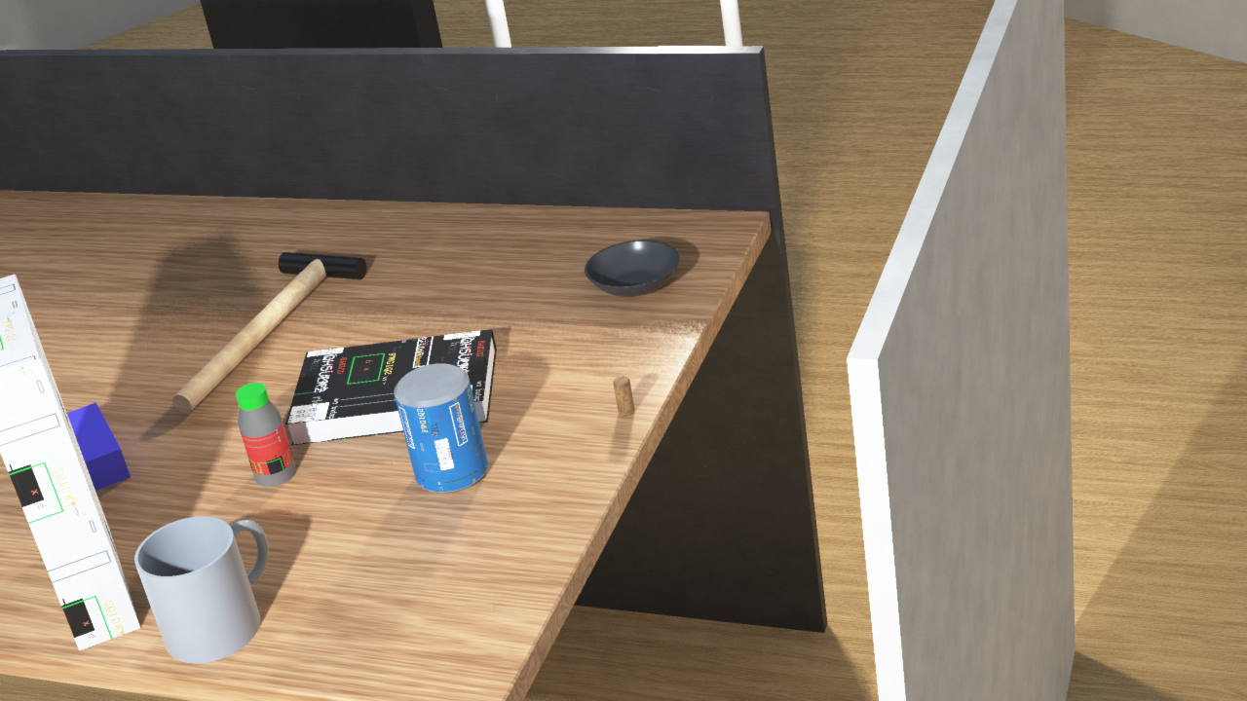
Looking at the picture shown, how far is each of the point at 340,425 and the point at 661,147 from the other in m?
0.561

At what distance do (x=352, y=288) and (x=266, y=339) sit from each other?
0.432 feet

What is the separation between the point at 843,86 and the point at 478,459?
250.7 cm

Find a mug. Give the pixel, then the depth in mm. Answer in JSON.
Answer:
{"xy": [206, 596], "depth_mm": 1568}

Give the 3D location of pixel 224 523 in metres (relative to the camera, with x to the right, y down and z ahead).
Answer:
(-0.358, 0.155, 1.610)

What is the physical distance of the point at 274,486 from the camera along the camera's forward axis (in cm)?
182.4

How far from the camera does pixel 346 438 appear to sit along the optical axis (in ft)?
6.170

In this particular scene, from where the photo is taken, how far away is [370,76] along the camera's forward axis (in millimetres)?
2258

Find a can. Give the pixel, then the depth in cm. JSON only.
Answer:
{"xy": [441, 427], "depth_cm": 172.6}

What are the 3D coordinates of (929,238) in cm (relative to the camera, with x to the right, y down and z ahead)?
(22.2, -8.1, 129.8)

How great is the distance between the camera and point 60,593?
1607 millimetres

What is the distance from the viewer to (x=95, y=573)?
63.49 inches

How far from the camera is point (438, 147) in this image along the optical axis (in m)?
2.283

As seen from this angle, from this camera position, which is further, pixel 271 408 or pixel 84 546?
pixel 271 408

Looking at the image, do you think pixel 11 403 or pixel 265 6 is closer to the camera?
pixel 11 403

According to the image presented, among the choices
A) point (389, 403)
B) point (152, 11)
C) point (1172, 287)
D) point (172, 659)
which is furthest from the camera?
point (152, 11)

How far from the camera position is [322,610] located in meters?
1.640

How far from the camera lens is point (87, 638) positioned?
163.8cm

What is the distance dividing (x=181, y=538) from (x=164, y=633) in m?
0.087
